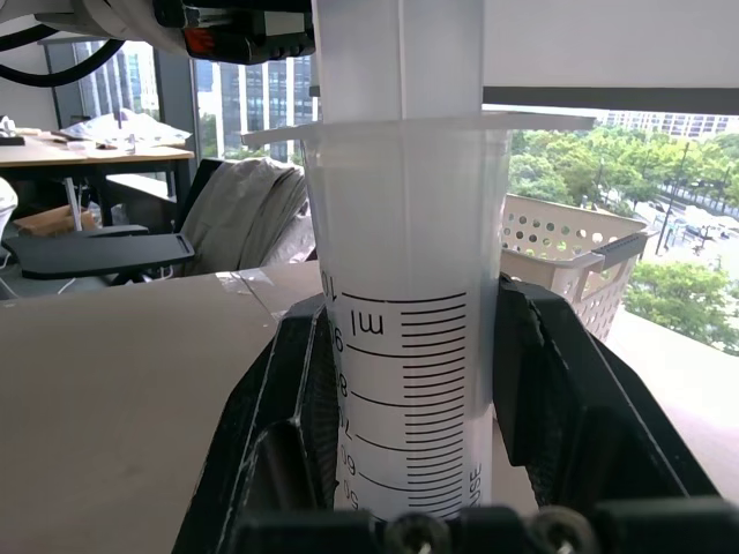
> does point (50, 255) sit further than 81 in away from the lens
No.
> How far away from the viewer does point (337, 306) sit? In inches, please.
It's roughly 3.2 in from the lens.
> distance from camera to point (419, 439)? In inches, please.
I'd say 3.3 in.
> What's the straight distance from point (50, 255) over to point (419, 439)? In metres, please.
They're about 1.019 m apart.
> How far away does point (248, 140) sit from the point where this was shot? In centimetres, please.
Estimated at 7.4 cm.
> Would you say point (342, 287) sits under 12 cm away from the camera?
Yes.
